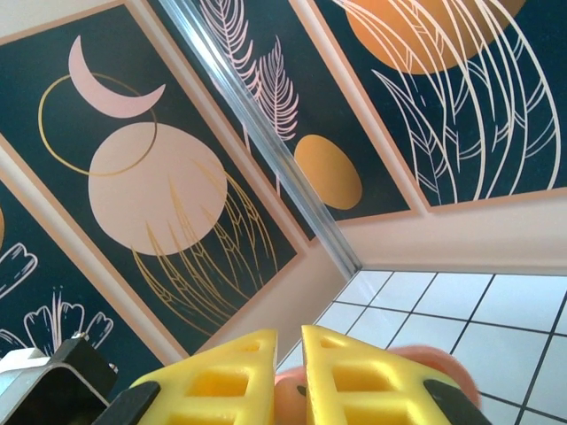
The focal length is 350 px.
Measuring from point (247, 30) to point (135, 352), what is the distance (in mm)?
612

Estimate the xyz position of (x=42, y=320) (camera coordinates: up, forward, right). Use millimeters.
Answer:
(-164, 548, -380)

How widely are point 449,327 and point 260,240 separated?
1.312 feet

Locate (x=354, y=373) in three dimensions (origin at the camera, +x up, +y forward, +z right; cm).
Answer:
(-3.2, 7.1, 1.5)

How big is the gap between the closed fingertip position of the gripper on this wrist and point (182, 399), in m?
0.039

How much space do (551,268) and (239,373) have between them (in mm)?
564

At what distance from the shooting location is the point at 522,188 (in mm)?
464

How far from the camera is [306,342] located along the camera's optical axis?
0.263 ft

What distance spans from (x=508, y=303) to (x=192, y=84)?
67.2cm

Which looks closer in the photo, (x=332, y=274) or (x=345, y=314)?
(x=345, y=314)

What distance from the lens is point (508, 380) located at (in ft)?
1.265

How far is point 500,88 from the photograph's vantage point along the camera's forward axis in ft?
1.347

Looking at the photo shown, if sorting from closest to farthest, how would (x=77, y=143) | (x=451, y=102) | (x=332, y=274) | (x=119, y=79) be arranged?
(x=451, y=102)
(x=77, y=143)
(x=119, y=79)
(x=332, y=274)

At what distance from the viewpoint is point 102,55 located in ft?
2.076

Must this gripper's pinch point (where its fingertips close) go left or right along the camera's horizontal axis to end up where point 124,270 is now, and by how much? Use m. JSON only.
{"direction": "left", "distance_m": 0.283}

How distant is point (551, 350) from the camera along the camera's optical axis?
38.6 centimetres

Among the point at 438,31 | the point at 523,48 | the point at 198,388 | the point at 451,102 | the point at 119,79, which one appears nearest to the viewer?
the point at 198,388

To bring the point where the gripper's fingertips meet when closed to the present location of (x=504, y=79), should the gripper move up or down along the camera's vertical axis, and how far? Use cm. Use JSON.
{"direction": "up", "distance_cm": 19.3}

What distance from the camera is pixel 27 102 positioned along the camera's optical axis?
22.30 inches

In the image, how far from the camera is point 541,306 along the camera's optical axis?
439 mm

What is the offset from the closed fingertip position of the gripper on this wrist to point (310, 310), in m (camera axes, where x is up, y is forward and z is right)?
(-0.179, 0.699, 0.060)

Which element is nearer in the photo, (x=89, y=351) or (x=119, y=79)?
(x=89, y=351)

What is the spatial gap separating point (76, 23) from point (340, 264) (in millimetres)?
721

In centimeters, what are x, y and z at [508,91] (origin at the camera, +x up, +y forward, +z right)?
(14.6, 40.7, 26.4)

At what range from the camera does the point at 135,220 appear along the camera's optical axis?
2.079 ft

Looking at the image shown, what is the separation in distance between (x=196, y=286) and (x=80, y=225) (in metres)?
0.230
